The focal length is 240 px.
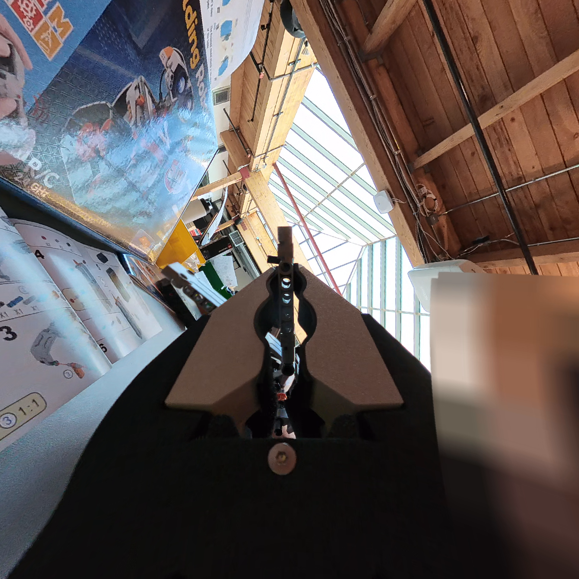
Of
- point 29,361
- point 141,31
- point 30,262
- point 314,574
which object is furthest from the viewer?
point 141,31

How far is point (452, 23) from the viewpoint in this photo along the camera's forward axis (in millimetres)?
2004

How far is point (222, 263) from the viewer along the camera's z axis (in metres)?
1.831

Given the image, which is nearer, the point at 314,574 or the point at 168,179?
the point at 314,574

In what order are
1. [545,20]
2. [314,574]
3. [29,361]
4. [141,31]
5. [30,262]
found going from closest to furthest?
1. [314,574]
2. [29,361]
3. [30,262]
4. [141,31]
5. [545,20]

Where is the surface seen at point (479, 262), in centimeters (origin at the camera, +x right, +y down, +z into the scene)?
(196.8, -28.3, 251.8)

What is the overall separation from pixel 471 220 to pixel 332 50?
7.580 ft

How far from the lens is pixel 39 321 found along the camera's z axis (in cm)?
12.9

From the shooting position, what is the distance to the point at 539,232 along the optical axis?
7.153 feet

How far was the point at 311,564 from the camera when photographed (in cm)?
3.8

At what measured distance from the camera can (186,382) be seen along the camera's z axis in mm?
70

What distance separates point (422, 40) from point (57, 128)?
3334 millimetres

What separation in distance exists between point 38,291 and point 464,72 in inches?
124.72

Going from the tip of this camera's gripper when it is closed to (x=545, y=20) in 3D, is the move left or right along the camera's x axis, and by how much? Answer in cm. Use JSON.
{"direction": "right", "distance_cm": 168.8}

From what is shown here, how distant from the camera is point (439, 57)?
2194 millimetres

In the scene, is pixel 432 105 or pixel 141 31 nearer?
pixel 141 31

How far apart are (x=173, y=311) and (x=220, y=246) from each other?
100.2cm

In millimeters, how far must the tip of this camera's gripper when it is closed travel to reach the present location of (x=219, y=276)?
1813

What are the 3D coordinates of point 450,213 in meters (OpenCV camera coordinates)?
(1.873, -0.881, 2.833)

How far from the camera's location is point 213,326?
9.0cm

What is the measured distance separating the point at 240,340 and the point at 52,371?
4.43 inches

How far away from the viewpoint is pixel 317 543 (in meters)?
0.040

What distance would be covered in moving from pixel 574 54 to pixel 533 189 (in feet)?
3.127

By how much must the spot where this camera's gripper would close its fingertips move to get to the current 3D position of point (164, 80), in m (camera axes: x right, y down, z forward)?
(-0.110, -0.170, 0.062)

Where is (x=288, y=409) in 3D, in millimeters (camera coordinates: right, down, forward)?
(-1, 84, 170)

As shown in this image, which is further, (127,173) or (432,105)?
(432,105)

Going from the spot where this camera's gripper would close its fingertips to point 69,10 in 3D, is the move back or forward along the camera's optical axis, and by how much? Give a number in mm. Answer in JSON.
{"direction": "back", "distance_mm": 25}
